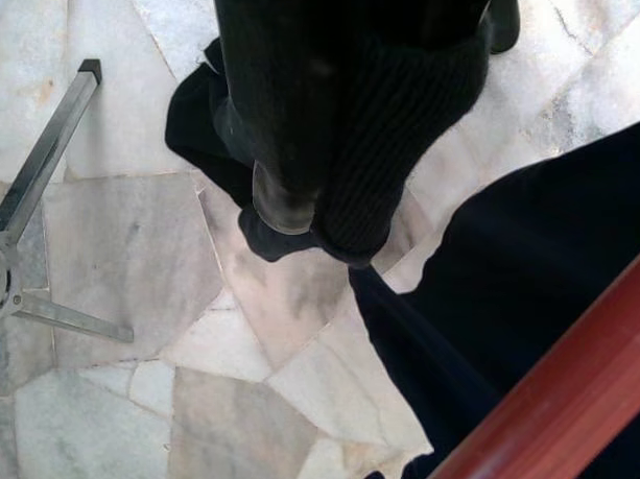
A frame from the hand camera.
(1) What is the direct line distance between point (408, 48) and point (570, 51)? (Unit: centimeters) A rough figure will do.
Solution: 70
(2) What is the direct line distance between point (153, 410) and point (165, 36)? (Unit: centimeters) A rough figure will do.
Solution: 57
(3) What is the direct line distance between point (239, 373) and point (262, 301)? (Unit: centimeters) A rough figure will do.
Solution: 13
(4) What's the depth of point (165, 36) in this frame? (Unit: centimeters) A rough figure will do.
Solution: 56
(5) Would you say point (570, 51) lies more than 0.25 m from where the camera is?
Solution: Yes
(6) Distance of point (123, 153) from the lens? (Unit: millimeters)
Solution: 589
